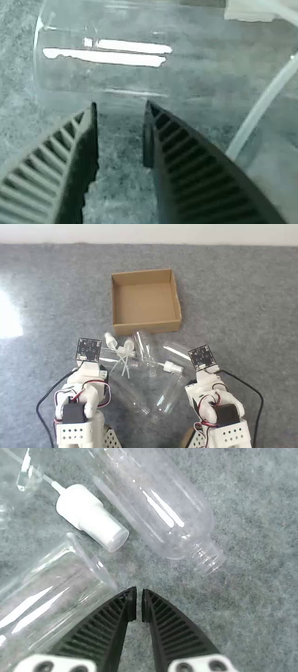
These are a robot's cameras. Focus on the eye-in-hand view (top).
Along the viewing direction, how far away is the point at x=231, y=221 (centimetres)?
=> Somewhere near 9.3 cm.
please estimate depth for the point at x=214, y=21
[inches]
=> 5.4 in.
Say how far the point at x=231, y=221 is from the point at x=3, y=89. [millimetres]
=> Somewhere around 95 mm.
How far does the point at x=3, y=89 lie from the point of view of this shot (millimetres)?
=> Its depth is about 150 mm.
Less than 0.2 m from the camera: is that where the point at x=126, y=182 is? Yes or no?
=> Yes.
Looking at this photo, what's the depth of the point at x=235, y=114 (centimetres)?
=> It's roughly 14.1 cm from the lens.
